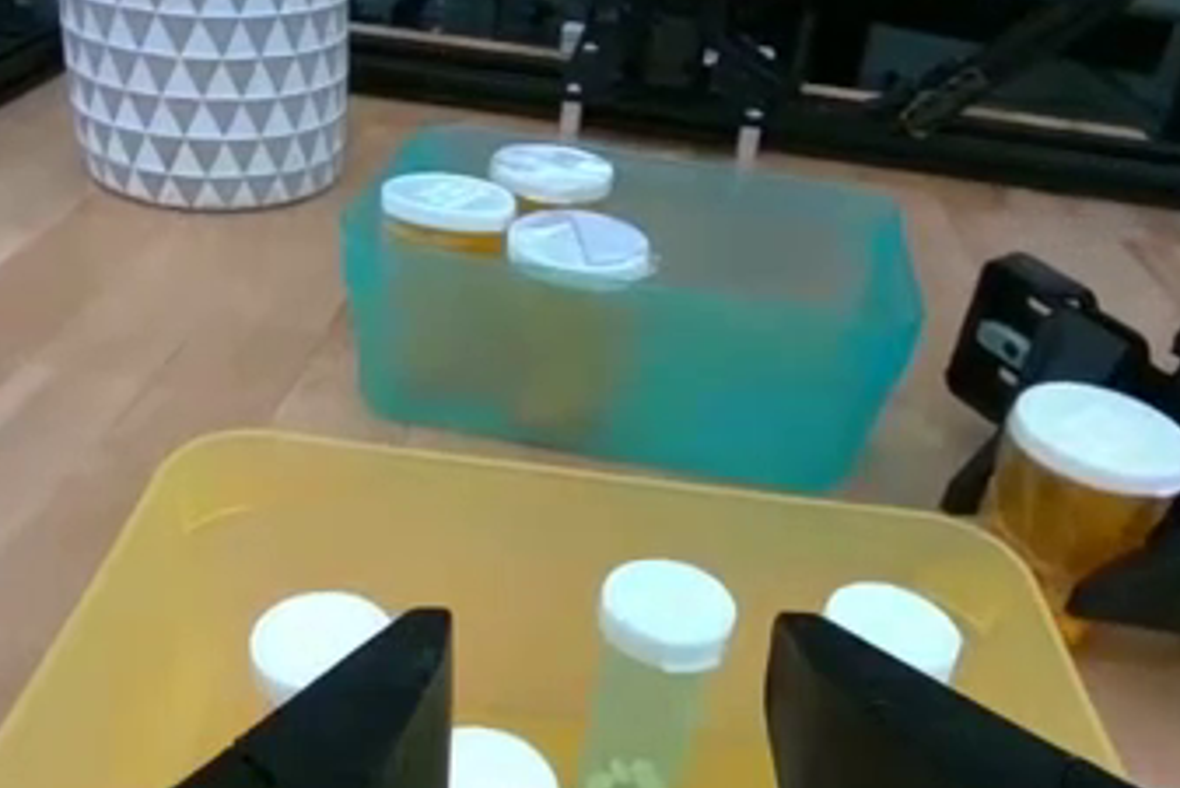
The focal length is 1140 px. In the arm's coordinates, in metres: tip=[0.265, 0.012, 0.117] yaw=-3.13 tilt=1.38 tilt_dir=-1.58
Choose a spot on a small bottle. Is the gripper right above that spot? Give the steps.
Small bottle: at (667, 604)
Where the gripper would land: below the picture
Offset right in the picture ~ 0.028 m
Offset up in the picture ~ 0.097 m
Picture right, in the arm's axes = (cos(yaw), sin(yaw)) = (cos(-3.13), sin(-3.13)) = (-1.000, -0.012)
Picture up, in the arm's axes = (-sin(yaw), cos(yaw)) = (0.012, -1.000)
Move = offset right * picture right + offset up * picture up = 0.028 * (-1.000, -0.012) + 0.097 * (0.012, -1.000) = (-0.027, -0.097) m
Goal = tip + move = (0.265, 0.012) + (-0.027, -0.097) = (0.238, -0.085) m
Length of the move = sqrt((-0.027)**2 + (-0.097)**2) = 0.101 m
Lined up (within 0.02 m)? 0.101 >= 0.02, so no
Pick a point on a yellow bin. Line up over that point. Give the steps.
Yellow bin: at (278, 516)
Where the gripper would land: below the picture
Offset right in the picture ~ -0.055 m
Offset up in the picture ~ 0.136 m
Picture right, in the arm's axes = (cos(yaw), sin(yaw)) = (cos(-3.13), sin(-3.13)) = (-1.000, -0.012)
Picture up, in the arm's axes = (-sin(yaw), cos(yaw)) = (0.012, -1.000)
Move = offset right * picture right + offset up * picture up = -0.055 * (-1.000, -0.012) + 0.136 * (0.012, -1.000) = (0.057, -0.135) m
Goal = tip + move = (0.265, 0.012) + (0.057, -0.135) = (0.322, -0.123) m
Length of the move = sqrt(0.057**2 + (-0.135)**2) = 0.147 m
Already lined up (within 0.02 m)? 0.147 >= 0.02, so no
